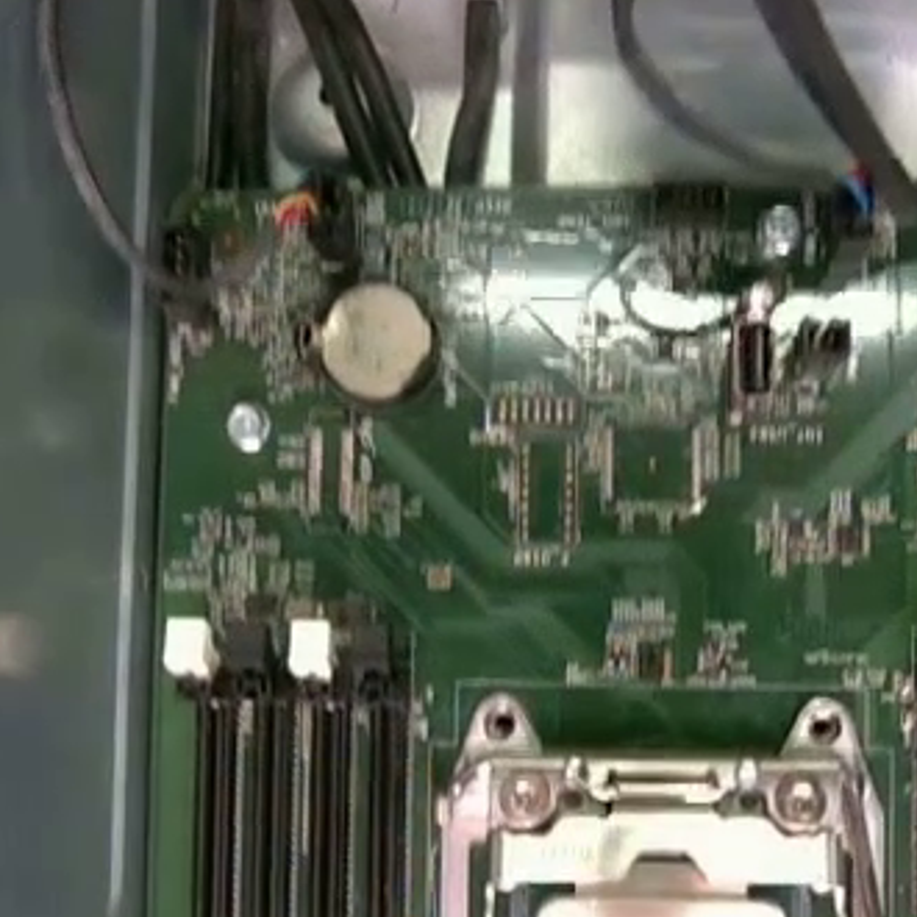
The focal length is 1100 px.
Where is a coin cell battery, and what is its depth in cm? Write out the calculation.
Pixel: (373, 337)
Edge pixels: (334, 301), (415, 382)
Size in pixels = sqrt((415 - 334)^2 + (382 - 301)^2) = 115 px
Physical size ≈ 2.0 cm
Distance = focal length * physical size / size in pixels = 1100 * 2.0 / 115 = 19.1 cm
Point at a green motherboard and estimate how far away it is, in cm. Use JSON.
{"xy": [657, 493], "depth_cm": 19.4}
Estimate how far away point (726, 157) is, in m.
0.209
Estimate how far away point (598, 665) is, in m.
0.192
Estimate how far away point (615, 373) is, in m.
0.195
